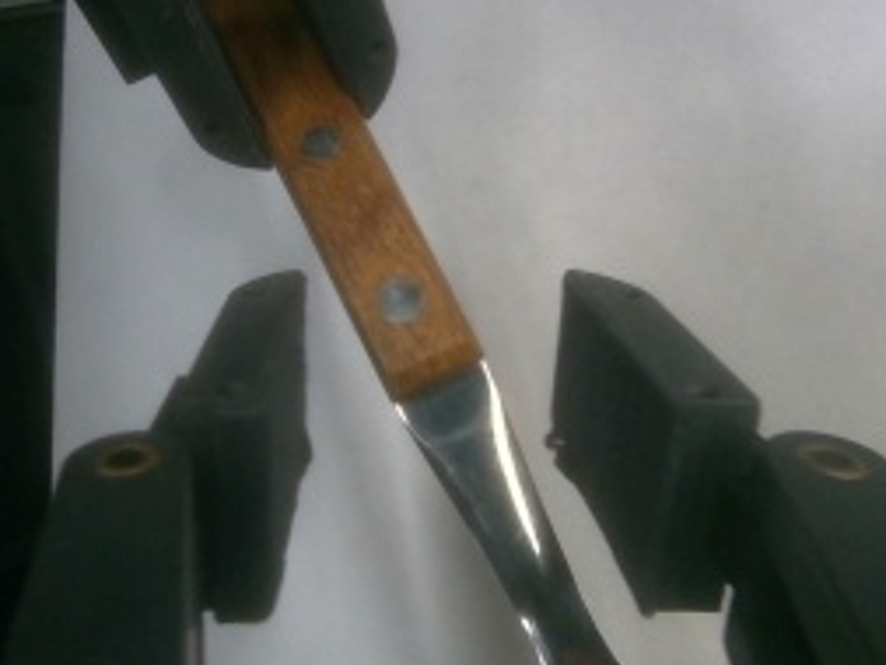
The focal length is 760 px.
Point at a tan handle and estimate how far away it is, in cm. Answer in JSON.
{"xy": [404, 306], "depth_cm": 9.6}
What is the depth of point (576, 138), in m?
0.158
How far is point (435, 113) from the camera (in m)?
0.162
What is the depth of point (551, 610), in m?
0.087
